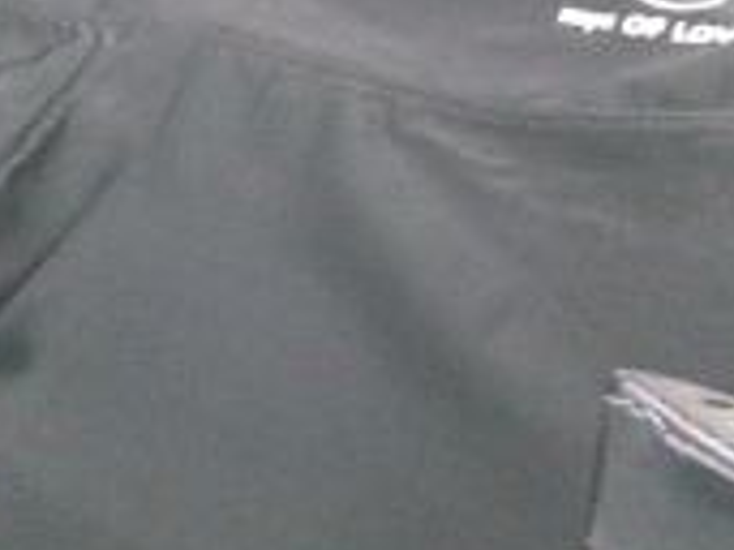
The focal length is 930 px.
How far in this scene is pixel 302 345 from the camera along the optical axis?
0.19m

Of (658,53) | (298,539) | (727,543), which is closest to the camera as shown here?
(727,543)

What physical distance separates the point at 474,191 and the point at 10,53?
13.1cm

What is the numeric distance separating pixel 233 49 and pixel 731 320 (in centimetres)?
13.5

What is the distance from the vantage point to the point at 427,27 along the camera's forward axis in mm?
255

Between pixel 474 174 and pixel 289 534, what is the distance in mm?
97

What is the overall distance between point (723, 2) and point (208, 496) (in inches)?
7.27

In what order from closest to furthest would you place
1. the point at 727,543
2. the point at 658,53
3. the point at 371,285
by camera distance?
1. the point at 727,543
2. the point at 371,285
3. the point at 658,53

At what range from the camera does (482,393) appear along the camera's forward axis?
181mm

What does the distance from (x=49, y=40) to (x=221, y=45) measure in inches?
1.90

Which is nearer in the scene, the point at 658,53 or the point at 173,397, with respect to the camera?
the point at 173,397

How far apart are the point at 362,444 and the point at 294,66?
113 millimetres

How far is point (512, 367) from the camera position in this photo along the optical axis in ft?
0.61

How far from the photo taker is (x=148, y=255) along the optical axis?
20.1 cm

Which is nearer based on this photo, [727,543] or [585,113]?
[727,543]

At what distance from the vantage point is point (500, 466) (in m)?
0.17

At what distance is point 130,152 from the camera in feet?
0.73

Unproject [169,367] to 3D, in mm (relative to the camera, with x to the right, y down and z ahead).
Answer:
(-39, 18, 182)

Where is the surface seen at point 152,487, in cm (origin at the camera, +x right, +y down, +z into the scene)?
(-3.9, 3.9, 16.3)

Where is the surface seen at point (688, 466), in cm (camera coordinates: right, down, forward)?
(2.8, 1.8, 9.1)

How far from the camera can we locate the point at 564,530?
163 millimetres

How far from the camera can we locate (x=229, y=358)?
0.18 metres
